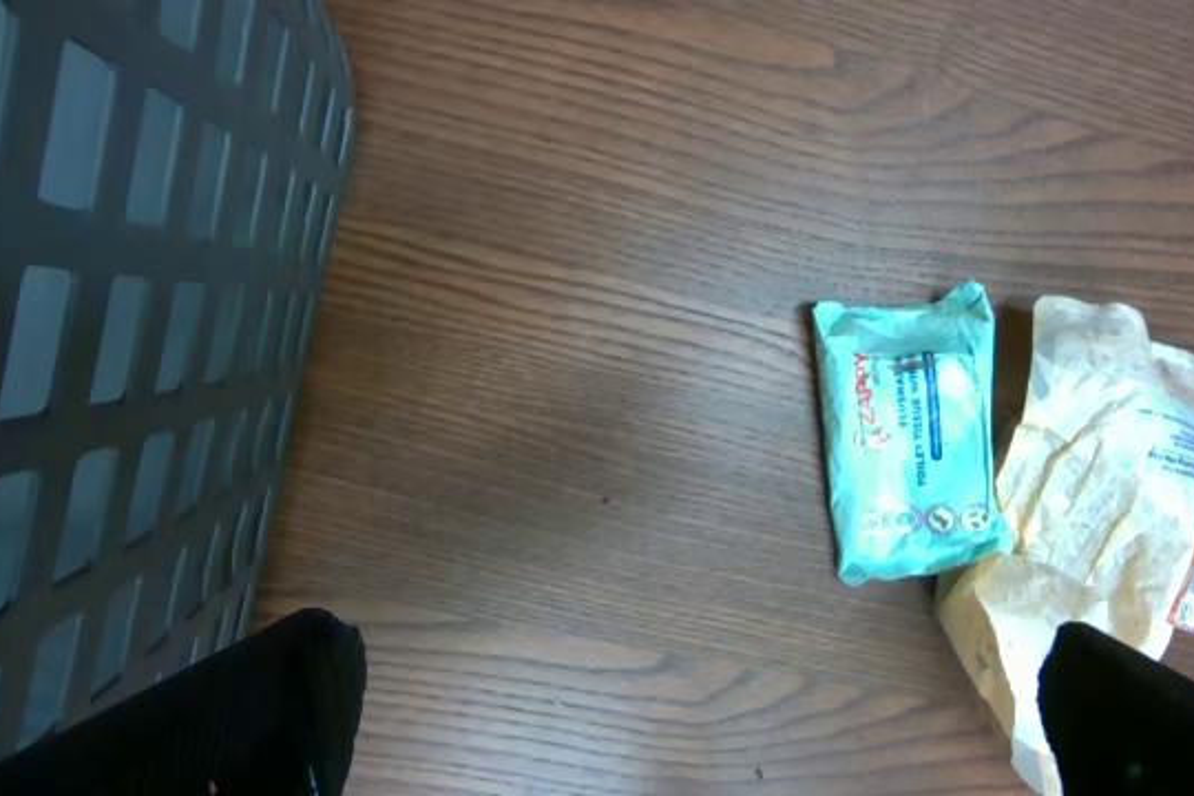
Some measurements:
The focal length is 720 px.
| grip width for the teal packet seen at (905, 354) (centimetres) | 7 |
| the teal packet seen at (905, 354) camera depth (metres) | 0.31 |
